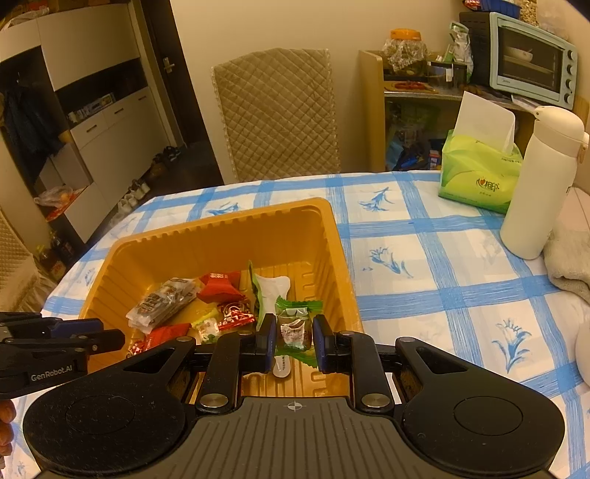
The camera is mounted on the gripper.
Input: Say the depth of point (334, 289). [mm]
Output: approximately 214 mm
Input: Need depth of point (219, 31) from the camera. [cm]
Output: approximately 84.3 cm
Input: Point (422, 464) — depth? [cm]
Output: approximately 3.6 cm
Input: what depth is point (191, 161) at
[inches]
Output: approximately 102.0 in
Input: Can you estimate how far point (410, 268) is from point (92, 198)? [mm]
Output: approximately 2329 mm
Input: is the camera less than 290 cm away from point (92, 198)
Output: yes
